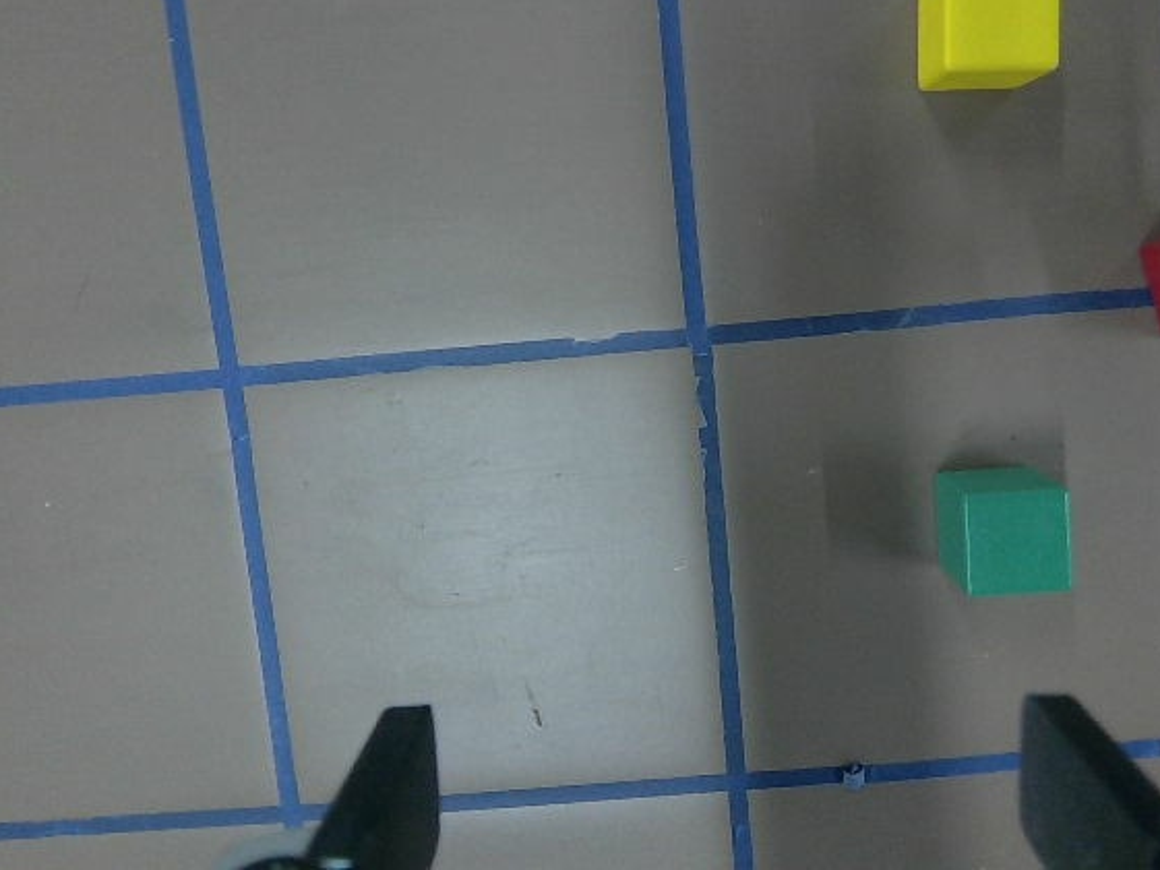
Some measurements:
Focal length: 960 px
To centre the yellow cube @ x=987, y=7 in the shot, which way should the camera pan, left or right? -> right
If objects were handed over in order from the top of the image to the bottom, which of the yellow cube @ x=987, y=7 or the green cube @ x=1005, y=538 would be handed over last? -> the green cube
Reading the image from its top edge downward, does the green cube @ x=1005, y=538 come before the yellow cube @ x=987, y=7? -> no
